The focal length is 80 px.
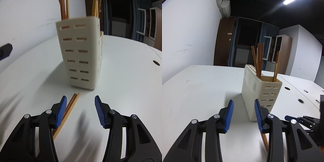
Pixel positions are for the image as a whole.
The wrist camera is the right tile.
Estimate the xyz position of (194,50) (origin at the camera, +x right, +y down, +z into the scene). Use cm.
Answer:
(-70.7, -44.8, 89.3)

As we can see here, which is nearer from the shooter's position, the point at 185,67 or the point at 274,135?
the point at 274,135

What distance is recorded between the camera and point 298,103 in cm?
40.3

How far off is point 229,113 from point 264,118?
0.043m

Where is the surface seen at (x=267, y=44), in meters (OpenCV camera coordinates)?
(1.027, -1.533, 2.869)

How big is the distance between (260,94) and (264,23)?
142.74 inches

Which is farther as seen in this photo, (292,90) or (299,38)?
(299,38)

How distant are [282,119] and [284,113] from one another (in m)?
0.048

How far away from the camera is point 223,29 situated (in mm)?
1804

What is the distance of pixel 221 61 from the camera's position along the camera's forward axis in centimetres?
219.4

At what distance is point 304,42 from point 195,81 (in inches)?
115.13

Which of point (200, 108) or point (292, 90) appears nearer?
point (200, 108)

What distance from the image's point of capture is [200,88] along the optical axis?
0.395m

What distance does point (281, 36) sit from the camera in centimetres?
191.9

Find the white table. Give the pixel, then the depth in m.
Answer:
(195,94), 0.333 m

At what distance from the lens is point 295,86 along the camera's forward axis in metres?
0.673

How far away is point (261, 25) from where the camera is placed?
2.699 meters

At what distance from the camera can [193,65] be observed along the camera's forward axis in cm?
78.7

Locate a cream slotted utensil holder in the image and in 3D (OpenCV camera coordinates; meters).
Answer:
(260, 92), at (0.047, 0.030, 0.198)
